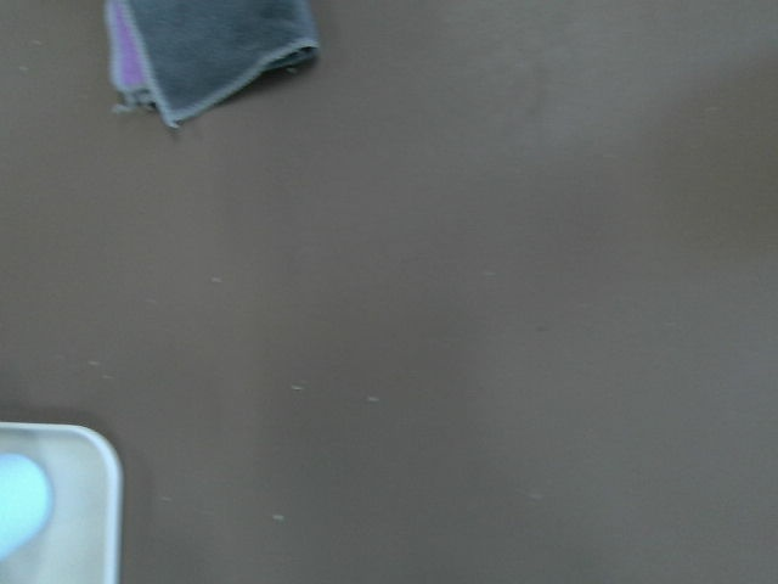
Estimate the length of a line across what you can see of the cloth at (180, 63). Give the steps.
Actual size ≈ 11.7 cm
Edges: (111, 63), (298, 63)
Size in the image = 298 - 111 = 187 px
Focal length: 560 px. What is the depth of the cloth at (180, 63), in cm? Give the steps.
Distance = focal length * actual size / size in the image = 560 * 11.7 / 187 = 35.0 cm
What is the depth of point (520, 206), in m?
0.321
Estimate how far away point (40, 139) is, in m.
0.345
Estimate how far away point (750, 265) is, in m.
0.310
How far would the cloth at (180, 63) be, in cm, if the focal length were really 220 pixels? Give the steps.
Distance = focal length * actual size / size in the image = 220 * 11.7 / 187 = 13.8 cm
